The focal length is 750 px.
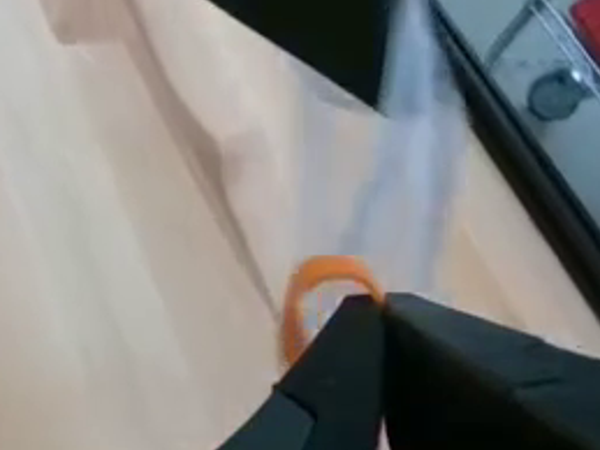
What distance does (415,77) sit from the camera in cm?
12.7

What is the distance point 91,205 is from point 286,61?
144 mm

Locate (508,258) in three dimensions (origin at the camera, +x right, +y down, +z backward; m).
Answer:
(0.110, 0.017, -0.396)

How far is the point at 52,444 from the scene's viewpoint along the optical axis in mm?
250

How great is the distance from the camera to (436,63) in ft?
0.424

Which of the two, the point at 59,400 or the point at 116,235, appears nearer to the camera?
the point at 59,400

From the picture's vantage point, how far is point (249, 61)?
39.8 cm

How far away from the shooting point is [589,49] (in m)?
1.310

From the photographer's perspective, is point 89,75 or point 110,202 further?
point 89,75

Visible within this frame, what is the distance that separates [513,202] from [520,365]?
36.5 centimetres

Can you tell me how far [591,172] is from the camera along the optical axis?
1.758 metres

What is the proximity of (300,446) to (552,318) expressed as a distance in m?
0.345

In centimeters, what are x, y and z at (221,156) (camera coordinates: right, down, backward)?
(-3.7, -3.2, -35.3)

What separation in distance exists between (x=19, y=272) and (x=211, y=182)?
9.7cm

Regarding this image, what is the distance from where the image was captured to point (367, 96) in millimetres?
134

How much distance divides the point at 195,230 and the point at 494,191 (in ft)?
0.610

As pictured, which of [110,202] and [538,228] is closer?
[110,202]

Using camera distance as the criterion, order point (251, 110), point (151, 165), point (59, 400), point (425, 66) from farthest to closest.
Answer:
point (251, 110)
point (151, 165)
point (59, 400)
point (425, 66)

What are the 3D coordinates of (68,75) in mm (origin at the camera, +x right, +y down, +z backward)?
(-106, -68, -341)

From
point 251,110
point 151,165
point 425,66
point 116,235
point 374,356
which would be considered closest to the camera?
point 374,356

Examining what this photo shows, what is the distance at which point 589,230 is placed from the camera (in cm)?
40.9

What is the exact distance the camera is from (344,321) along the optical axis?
0.094 meters

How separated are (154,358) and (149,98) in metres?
0.132
